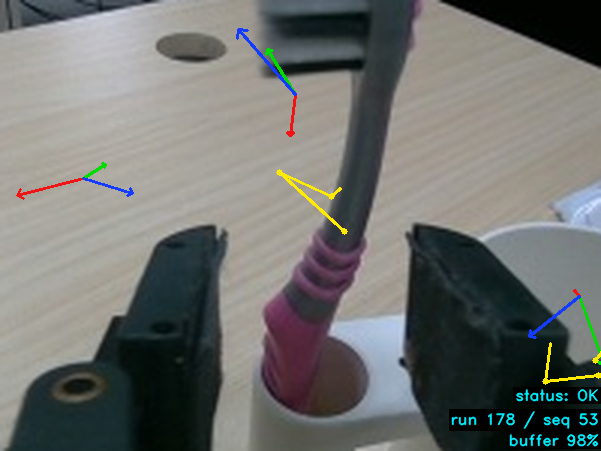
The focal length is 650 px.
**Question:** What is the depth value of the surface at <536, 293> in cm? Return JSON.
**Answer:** {"result_cm": 17.5}

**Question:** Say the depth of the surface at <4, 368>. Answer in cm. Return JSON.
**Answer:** {"result_cm": 22.4}

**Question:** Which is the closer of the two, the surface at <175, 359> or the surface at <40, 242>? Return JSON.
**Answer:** {"result": "surface at <175, 359>"}

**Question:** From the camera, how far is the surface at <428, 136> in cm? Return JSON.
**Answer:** {"result_cm": 39.6}

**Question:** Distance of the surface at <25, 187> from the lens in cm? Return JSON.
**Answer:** {"result_cm": 30.5}

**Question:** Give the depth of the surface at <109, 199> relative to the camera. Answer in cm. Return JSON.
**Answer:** {"result_cm": 30.7}

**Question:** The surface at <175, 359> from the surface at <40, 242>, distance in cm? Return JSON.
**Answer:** {"result_cm": 22.9}

